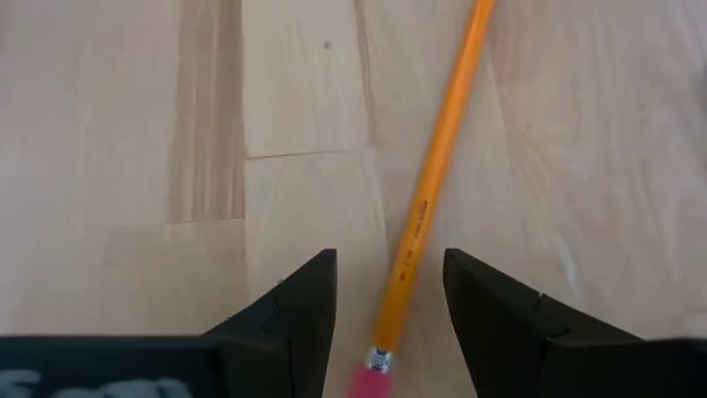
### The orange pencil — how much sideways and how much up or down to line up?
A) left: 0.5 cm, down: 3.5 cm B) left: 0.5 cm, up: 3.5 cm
A) left: 0.5 cm, down: 3.5 cm

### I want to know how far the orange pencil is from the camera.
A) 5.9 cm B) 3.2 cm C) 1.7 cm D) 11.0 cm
D) 11.0 cm

